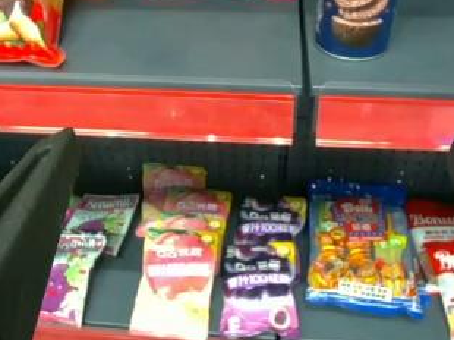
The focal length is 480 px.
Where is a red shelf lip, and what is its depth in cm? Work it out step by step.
Position in the image: (109, 112)
Endpoints: (27, 132), (29, 85)
Apparent span = √((29 − 27)² + (132 − 85)²) = 47 px
Physical span ≈ 4.0 cm
Distance = focal length × physical span / apparent span = 480 × 4.0 / 47 = 40.9 cm
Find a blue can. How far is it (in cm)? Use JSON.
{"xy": [343, 28], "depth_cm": 40.7}
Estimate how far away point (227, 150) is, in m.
0.83
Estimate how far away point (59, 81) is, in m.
0.40
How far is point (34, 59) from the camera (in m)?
0.41
